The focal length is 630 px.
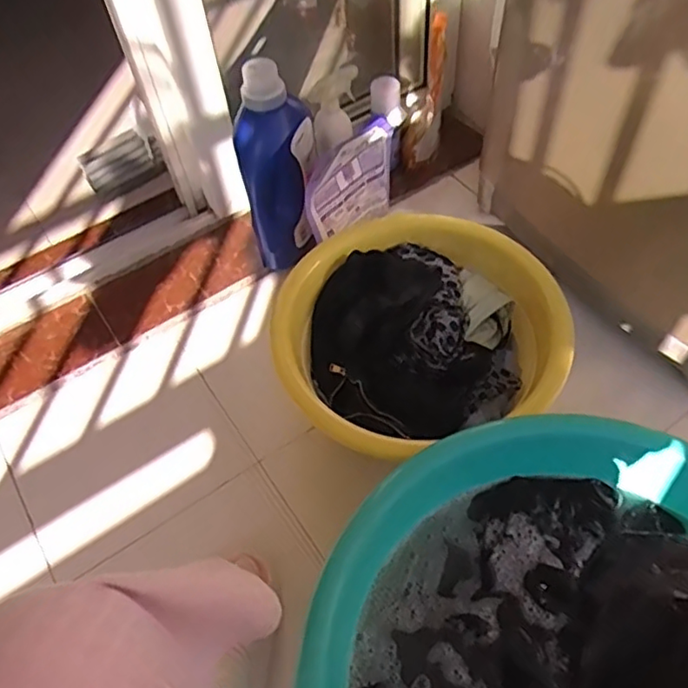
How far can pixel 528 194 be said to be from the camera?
970 millimetres

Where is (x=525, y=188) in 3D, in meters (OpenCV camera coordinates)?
(0.278, -0.238, 0.968)

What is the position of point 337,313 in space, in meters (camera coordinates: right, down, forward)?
(-0.009, -0.043, 0.890)

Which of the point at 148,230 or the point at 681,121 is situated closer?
the point at 681,121

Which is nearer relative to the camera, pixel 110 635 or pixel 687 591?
pixel 110 635

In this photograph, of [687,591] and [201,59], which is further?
[201,59]

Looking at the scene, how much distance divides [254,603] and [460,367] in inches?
16.69

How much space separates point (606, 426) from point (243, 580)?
406 millimetres

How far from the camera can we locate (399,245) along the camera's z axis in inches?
36.53

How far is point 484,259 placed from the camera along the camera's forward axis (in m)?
0.916

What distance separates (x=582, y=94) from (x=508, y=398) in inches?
15.45

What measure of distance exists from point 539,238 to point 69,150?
89.7 centimetres

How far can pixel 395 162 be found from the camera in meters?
1.132

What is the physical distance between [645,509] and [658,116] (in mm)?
435

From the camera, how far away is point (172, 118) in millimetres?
964

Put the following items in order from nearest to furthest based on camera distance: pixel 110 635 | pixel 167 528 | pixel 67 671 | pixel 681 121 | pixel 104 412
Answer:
pixel 67 671
pixel 110 635
pixel 681 121
pixel 167 528
pixel 104 412

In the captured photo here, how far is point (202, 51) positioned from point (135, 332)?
434mm

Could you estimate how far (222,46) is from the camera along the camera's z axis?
52.46 inches

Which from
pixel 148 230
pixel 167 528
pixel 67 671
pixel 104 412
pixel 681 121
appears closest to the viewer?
pixel 67 671

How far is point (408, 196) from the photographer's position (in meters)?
1.162

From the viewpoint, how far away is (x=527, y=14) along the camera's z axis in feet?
2.627

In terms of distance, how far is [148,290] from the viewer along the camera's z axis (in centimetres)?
107.9

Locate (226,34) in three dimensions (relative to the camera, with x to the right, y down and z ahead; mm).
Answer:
(-253, -664, 1354)
